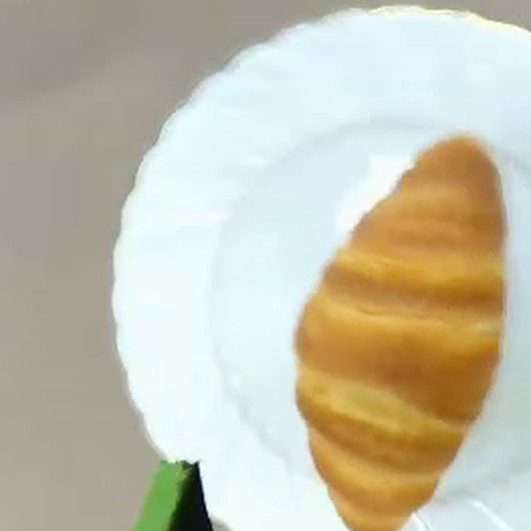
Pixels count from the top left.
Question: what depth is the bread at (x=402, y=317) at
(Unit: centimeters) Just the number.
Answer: 22.2

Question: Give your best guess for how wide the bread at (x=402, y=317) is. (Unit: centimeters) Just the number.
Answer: 6.3

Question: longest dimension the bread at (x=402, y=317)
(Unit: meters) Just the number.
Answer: 0.122

